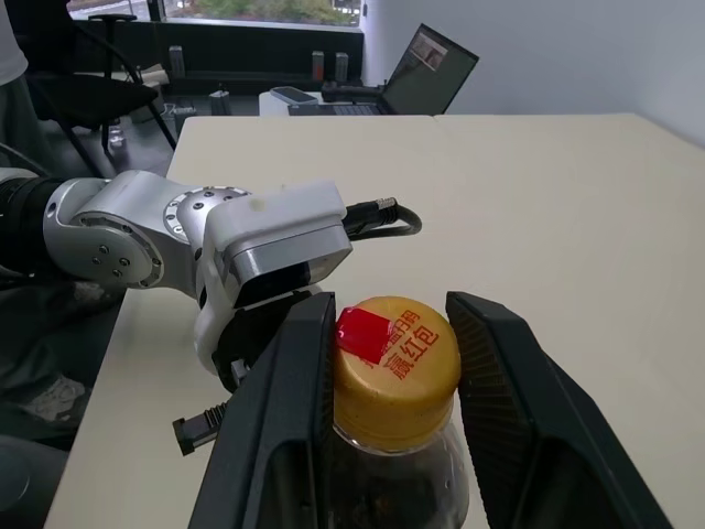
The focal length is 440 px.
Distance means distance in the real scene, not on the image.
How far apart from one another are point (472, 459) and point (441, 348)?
2.2 cm

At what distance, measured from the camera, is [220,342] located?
18.2cm

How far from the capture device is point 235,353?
0.185 m

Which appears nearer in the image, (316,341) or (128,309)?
(316,341)

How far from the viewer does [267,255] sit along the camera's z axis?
0.449 ft

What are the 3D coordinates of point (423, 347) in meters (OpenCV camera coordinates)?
(0.015, 0.016, 0.086)

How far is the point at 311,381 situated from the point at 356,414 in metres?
0.021

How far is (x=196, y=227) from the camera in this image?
0.221 m

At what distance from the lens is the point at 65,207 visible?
0.239 meters

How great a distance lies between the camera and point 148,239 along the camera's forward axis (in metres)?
0.230

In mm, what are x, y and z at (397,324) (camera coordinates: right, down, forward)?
(11, 12, 90)

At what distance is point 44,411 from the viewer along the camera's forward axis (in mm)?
864

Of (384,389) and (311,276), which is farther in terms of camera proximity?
(311,276)

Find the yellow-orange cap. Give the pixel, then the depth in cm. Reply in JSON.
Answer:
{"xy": [394, 354], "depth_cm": 8.4}

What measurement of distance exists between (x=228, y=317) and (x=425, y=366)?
4.07 inches

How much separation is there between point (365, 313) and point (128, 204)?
19.0 cm

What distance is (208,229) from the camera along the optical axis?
143mm

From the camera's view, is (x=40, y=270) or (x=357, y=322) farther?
(x=40, y=270)
